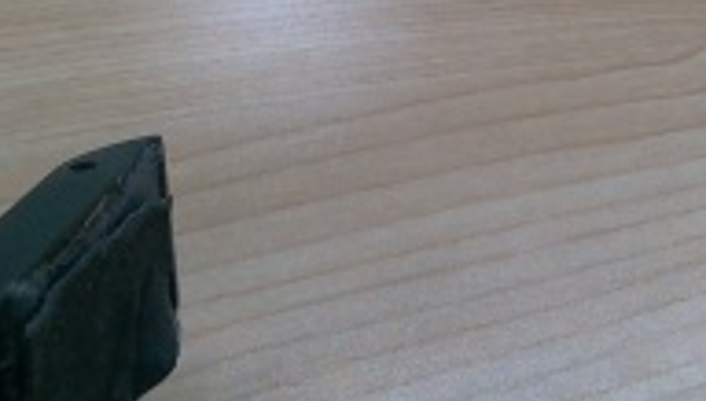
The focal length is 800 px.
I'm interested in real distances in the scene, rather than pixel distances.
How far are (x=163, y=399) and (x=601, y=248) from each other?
7.8cm

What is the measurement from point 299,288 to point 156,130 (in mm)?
41

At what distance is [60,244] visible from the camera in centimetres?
7.3

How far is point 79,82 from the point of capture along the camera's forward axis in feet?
0.492

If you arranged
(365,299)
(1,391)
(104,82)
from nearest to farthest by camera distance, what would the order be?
(1,391) < (365,299) < (104,82)

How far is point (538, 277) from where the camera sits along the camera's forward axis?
0.445 feet

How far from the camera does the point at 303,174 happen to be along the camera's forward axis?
143mm

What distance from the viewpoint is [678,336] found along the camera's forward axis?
0.432 ft

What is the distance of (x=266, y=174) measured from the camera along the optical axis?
14.2cm

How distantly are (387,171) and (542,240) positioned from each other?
0.100 ft

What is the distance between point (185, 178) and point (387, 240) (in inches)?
1.44

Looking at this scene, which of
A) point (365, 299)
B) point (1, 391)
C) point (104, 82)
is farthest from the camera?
point (104, 82)

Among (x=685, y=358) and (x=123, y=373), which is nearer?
(x=123, y=373)

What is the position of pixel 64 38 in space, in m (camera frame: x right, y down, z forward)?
(-0.055, -0.031, 0.156)

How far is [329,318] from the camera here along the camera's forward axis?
0.416 ft

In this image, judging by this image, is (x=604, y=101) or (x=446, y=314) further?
(x=604, y=101)

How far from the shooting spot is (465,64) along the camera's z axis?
0.165 metres

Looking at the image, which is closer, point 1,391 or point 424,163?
point 1,391

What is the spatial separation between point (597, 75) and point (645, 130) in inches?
0.67

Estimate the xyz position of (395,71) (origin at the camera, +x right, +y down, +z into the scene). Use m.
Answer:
(0.009, -0.026, 0.162)

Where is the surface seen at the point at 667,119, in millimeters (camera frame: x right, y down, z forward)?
(66, -17, 163)

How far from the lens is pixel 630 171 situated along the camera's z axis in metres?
0.153
